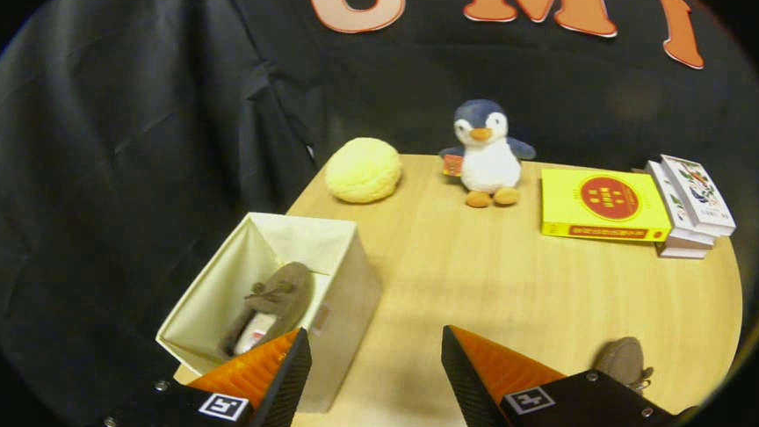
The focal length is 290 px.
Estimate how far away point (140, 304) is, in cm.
59.3
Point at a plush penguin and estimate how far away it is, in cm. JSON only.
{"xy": [488, 150], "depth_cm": 49.4}
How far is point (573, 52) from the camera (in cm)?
41.3
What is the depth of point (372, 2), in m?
0.545
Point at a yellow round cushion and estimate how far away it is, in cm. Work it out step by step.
Location: (364, 166)
Endpoints: (326, 170), (401, 170)
Apparent size = 401 - 326 = 75 px
Real size ~ 16.0 cm
Depth = focal length * real size / apparent size = 290 * 16.0 / 75 = 61.9 cm
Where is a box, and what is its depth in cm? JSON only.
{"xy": [602, 203], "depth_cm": 40.4}
